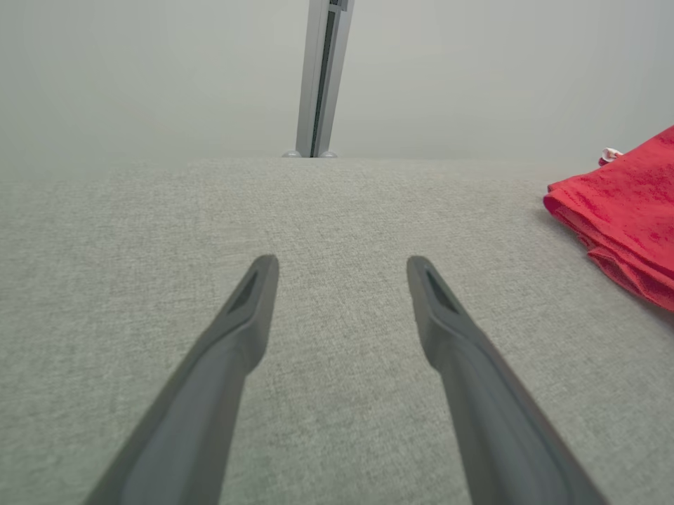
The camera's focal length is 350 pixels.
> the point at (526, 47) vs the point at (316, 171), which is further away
point at (526, 47)
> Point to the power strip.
Not in this picture.
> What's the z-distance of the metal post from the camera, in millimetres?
574
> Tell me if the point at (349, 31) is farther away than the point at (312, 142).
Nope.
